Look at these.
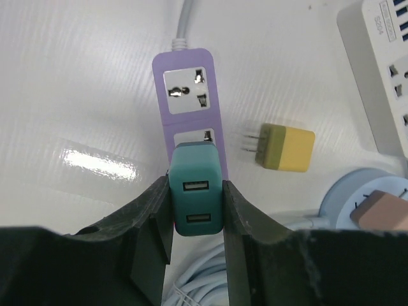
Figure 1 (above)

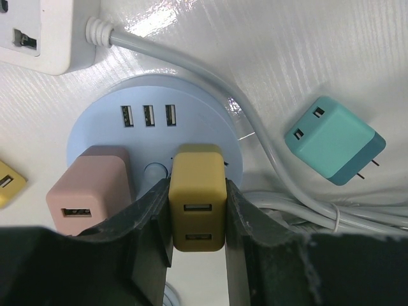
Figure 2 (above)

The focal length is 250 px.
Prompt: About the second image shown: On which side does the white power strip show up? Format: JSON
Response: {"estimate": "left"}

